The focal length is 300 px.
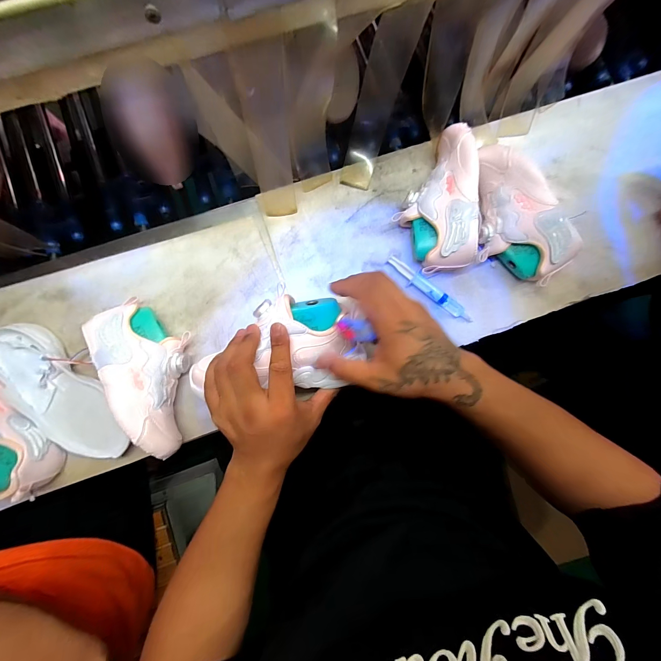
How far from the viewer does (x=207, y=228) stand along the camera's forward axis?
420 millimetres

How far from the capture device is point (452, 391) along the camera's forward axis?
28.2 centimetres

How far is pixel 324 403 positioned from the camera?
34.2 cm

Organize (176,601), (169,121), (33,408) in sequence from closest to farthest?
(176,601), (33,408), (169,121)

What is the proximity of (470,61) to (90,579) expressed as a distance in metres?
0.895

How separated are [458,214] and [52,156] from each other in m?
0.607

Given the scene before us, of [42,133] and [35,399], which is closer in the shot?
[35,399]

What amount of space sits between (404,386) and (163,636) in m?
0.324

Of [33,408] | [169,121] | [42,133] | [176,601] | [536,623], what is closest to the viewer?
[536,623]

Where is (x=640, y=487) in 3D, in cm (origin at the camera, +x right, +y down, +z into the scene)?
(27.7, 14.1, 26.8)

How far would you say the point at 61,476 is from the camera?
38.2 centimetres

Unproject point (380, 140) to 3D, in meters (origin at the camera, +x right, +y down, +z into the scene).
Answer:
(0.078, -0.299, 0.473)

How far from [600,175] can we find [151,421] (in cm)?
68.7

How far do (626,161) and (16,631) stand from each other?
3.066 ft

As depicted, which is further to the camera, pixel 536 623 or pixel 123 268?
pixel 123 268

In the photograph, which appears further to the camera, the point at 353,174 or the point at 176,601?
the point at 353,174

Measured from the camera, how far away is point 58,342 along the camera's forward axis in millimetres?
392

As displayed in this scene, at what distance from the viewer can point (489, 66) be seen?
360 mm

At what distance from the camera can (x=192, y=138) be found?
0.426 meters

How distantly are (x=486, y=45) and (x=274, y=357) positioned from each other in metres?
0.415

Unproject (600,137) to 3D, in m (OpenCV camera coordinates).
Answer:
(0.400, -0.285, 0.443)

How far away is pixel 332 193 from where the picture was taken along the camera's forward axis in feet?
1.400

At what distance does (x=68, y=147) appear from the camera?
46.5 centimetres
